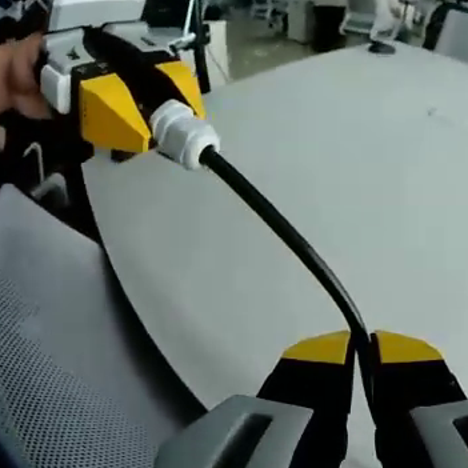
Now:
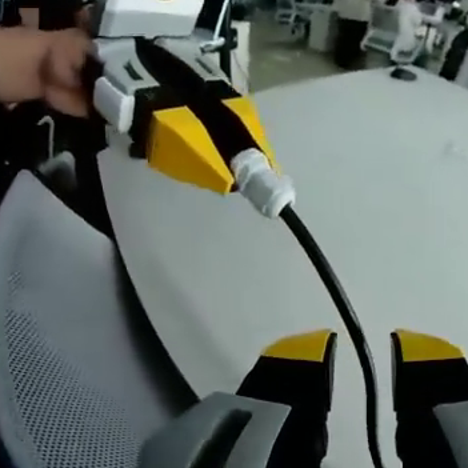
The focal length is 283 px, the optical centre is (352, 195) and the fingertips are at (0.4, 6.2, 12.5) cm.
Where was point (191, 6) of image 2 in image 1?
out of view
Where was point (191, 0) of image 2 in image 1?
out of view
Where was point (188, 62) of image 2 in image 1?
[131, 40]
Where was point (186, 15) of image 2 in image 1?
out of view
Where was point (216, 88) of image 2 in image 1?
[153, 57]
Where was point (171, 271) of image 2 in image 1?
[155, 266]
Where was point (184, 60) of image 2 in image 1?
[127, 39]
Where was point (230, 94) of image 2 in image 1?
[166, 59]
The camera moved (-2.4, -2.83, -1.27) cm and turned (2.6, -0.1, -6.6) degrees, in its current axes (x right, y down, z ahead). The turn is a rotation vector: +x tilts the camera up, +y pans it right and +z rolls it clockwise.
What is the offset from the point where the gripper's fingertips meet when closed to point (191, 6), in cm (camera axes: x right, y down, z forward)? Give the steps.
In image 1: out of view, so can't triangulate
Estimated depth ≈ 13.3 cm
Right of the camera ≈ -10.7 cm
Down from the camera ≈ -12.6 cm
Offset = (right, down, depth) - fingertips = (-10.7, -12.6, 13.3) - (0.4, 6.2, 12.5) = (-11.1, -18.8, 0.8) cm
Between the fingers? no
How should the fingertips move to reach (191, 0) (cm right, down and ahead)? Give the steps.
In image 1: out of view, so can't triangulate
Estimated depth ≈ 13.1 cm
Right of the camera ≈ -10.7 cm
Down from the camera ≈ -12.9 cm
Offset = (right, down, depth) - fingertips = (-10.7, -12.9, 13.1) - (0.4, 6.2, 12.5) = (-11.1, -19.1, 0.6) cm
Between the fingers? no
